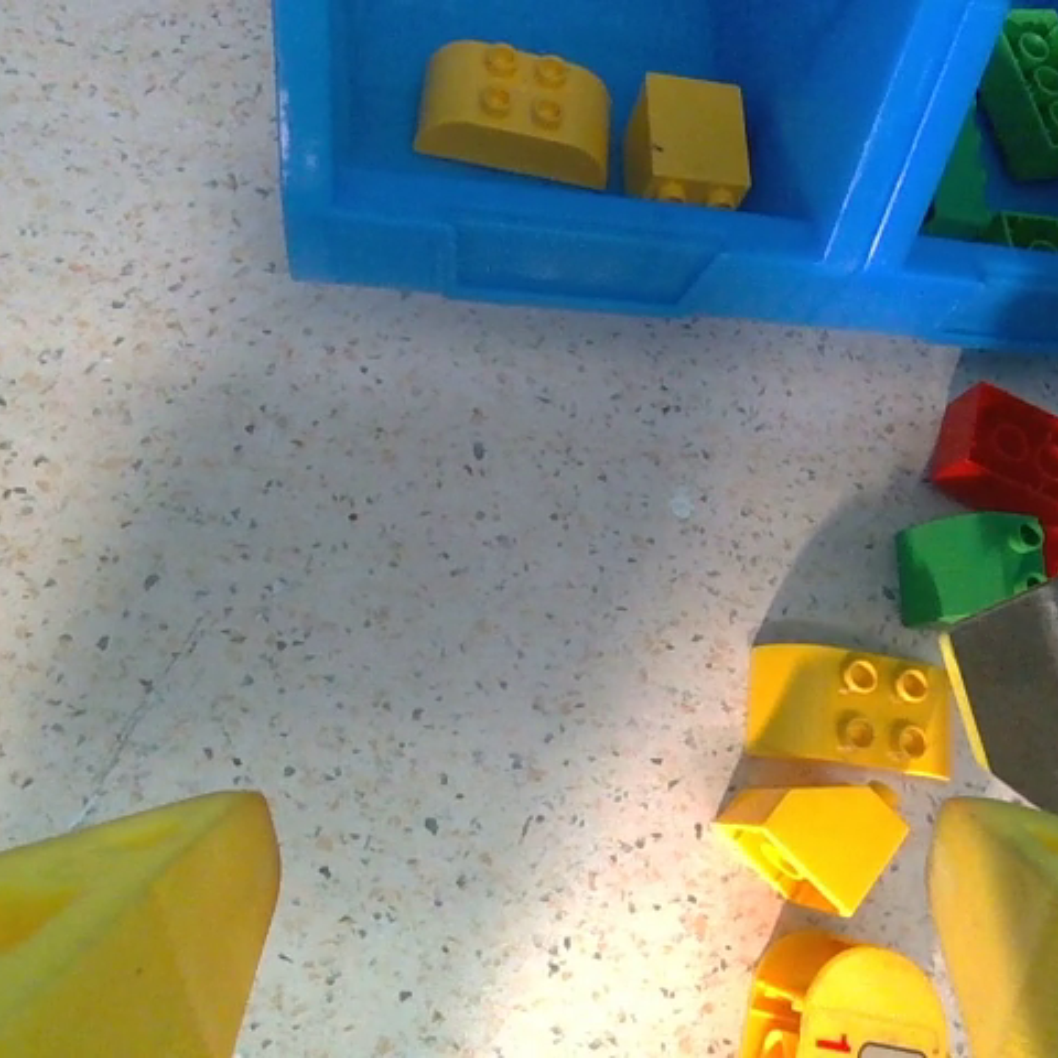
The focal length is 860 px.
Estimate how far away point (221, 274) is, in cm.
25.2
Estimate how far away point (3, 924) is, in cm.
7.2
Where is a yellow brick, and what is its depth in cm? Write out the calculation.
Location: (684, 144)
Edges: (627, 133), (746, 147)
Size in the image = √((746 - 627)² + (147 - 133)²) = 120 px
Actual size ≈ 3.8 cm
Distance = focal length × actual size / size in the image = 860 × 3.8 / 120 = 27.2 cm
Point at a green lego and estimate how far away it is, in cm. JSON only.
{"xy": [1037, 93], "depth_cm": 32.1}
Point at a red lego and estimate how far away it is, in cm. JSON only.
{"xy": [1012, 457], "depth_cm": 27.3}
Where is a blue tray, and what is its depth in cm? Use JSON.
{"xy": [860, 87], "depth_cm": 21.7}
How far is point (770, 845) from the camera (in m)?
0.222
